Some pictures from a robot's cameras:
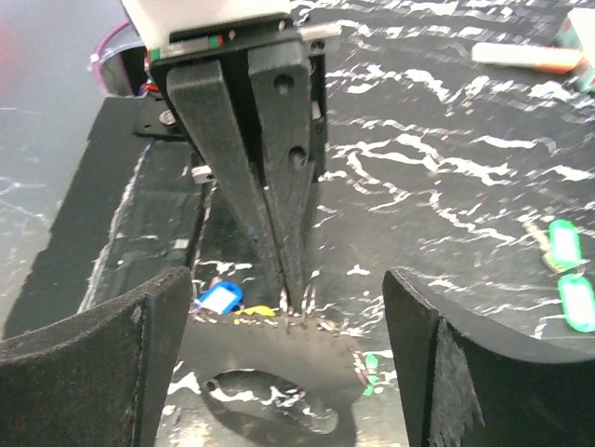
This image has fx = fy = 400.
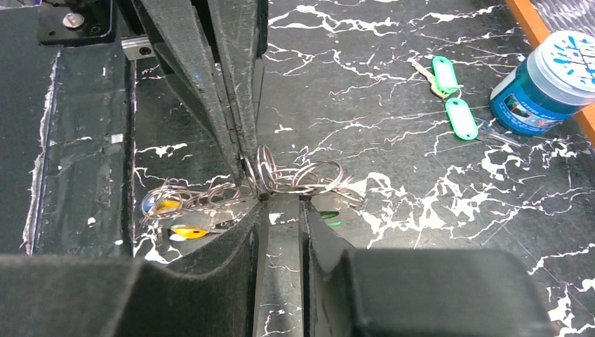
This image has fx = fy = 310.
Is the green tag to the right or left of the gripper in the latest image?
Right
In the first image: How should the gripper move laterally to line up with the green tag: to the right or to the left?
Right
